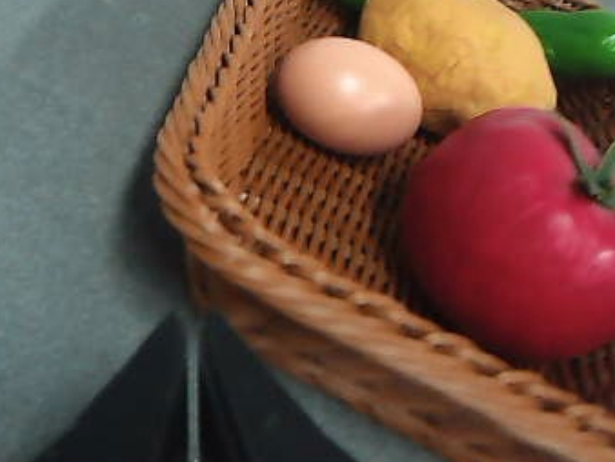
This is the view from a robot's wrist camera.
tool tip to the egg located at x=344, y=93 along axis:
0.188 metres
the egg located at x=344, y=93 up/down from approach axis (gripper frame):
0.021 metres down
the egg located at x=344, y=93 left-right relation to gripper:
right
